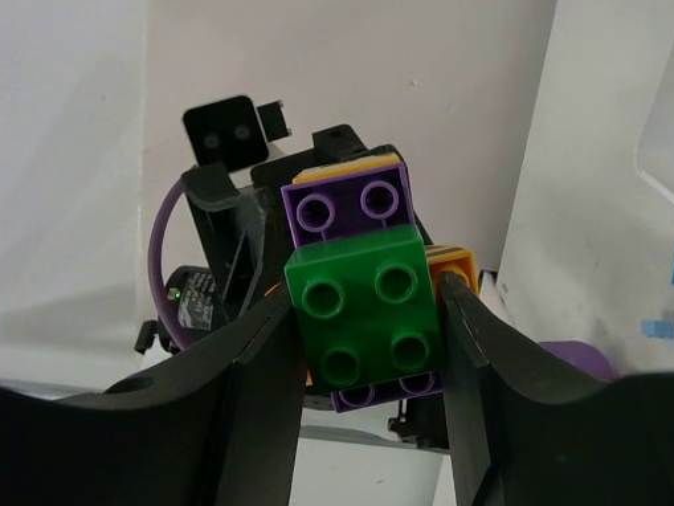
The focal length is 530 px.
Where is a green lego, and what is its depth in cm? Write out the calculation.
Position in the image: (360, 289)
Endpoints: (297, 323), (434, 295)
Size in the image = sqrt((434 - 297)^2 + (323 - 295)^2) = 140 px
Actual size ≈ 3.1 cm
Distance from the camera = focal length * actual size / size in the image = 530 * 3.1 / 140 = 11.7 cm
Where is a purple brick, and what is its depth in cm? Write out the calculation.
Position in the image: (367, 202)
Endpoints: (288, 217), (410, 192)
Size in the image = sqrt((410 - 288)^2 + (217 - 192)^2) = 125 px
Actual size ≈ 3.1 cm
Distance from the camera = focal length * actual size / size in the image = 530 * 3.1 / 125 = 13.1 cm
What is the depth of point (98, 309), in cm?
88.4
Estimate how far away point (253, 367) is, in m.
0.084
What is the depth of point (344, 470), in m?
1.025
